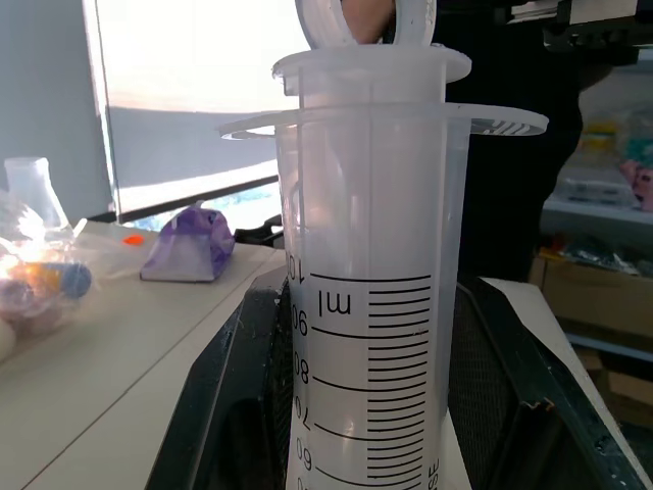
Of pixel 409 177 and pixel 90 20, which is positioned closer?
pixel 409 177

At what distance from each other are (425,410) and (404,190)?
4.5 cm

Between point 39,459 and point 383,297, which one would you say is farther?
point 39,459

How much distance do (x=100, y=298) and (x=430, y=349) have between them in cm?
48.7

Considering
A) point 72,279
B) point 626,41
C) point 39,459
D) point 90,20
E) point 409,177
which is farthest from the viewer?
point 90,20

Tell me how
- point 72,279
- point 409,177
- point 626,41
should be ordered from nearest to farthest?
point 409,177
point 626,41
point 72,279

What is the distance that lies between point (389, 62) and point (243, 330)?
52mm

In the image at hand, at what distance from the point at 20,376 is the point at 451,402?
1.280 feet

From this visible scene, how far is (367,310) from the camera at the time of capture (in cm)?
7.3

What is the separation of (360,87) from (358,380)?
0.175ft

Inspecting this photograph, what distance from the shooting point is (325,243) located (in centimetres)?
7.3

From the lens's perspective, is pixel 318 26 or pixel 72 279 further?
pixel 72 279

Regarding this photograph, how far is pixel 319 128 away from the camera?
69mm

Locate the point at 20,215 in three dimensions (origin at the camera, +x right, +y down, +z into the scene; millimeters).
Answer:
(-362, -42, 473)

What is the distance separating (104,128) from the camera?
95.1 cm

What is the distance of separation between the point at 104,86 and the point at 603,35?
3.469ft

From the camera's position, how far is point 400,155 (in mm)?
68

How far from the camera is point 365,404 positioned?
0.078 metres

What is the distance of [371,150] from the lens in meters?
0.068

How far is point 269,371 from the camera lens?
6.3 cm

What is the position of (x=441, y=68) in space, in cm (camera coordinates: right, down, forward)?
(2.0, -3.2, 7.1)

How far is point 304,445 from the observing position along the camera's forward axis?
88mm

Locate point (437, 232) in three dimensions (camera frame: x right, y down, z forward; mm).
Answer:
(20, -3, 73)
